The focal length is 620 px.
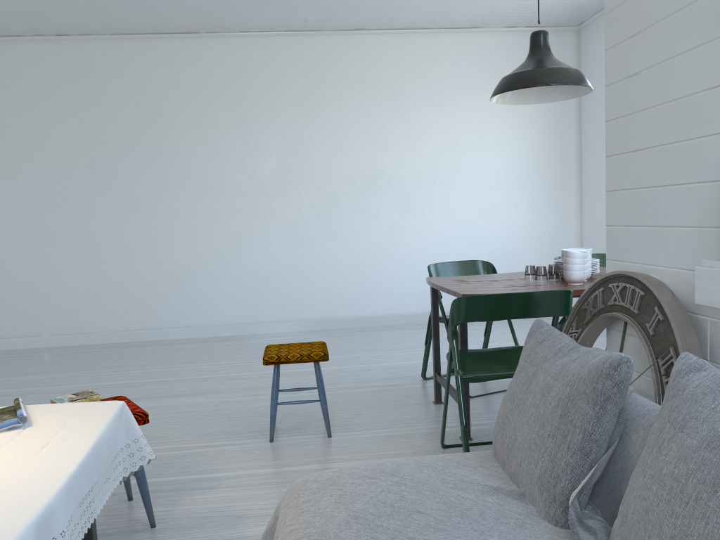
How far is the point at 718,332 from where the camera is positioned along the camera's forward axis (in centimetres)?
203

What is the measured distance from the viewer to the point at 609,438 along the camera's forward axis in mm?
1704

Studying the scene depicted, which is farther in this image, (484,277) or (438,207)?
(438,207)

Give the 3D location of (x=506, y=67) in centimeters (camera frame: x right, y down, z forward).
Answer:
(185, -269, 786)

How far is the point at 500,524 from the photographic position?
171 centimetres

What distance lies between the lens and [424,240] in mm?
7972

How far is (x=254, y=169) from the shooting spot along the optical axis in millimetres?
7670

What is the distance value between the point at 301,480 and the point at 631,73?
2012 millimetres

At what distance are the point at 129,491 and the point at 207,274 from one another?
15.6ft

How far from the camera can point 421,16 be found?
23.7ft

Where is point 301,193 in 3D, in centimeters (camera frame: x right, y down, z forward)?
(-72, -109, 776)

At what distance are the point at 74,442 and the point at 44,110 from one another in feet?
21.4

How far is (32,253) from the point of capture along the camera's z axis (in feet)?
24.6

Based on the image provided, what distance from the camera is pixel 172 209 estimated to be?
7.62 m

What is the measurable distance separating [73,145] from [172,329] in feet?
8.17

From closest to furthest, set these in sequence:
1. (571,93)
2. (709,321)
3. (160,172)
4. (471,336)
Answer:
(709,321), (571,93), (471,336), (160,172)

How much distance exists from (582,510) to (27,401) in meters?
4.86

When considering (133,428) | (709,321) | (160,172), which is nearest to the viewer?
(709,321)

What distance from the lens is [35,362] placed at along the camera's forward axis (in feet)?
22.1

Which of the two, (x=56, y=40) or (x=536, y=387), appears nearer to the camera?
(x=536, y=387)

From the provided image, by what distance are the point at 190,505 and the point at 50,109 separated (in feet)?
19.6

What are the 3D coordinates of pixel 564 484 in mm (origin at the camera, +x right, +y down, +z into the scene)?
(561, 557, 1712)
